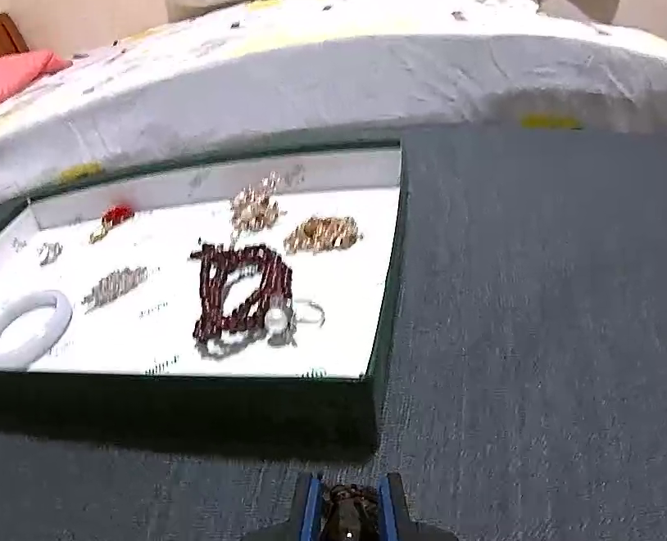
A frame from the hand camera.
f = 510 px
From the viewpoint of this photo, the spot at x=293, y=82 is 0.532 metres away.
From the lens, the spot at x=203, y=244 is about 0.301 metres away.
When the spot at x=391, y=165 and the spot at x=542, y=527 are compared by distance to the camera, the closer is the spot at x=542, y=527.
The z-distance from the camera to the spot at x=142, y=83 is 0.569 metres.
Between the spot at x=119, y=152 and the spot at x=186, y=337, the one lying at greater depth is the spot at x=119, y=152.
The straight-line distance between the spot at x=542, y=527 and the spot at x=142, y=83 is 0.618 metres.
